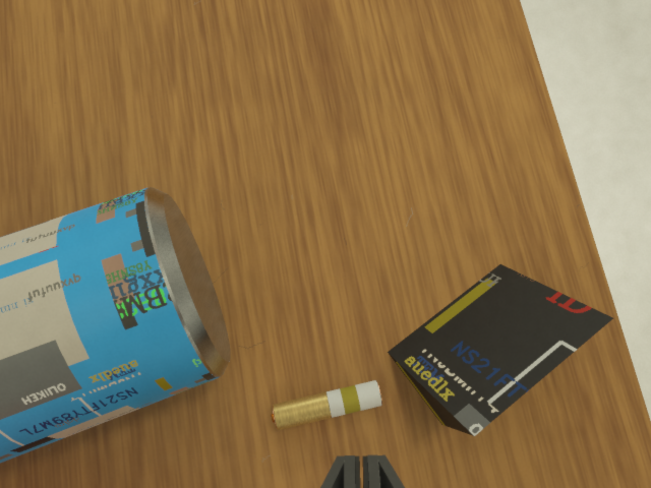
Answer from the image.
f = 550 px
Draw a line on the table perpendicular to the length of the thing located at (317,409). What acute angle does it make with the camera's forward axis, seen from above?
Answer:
Roughly 12°.
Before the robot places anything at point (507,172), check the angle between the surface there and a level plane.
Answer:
Roughly 0°.
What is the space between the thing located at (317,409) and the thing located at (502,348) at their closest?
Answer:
Roughly 12 millimeters.
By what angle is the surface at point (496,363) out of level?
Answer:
Roughly 53°.
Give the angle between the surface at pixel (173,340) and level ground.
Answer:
Roughly 38°.
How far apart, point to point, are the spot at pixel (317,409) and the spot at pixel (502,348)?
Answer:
Roughly 77 millimeters.
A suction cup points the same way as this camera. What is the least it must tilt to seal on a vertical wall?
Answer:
Roughly 76°.
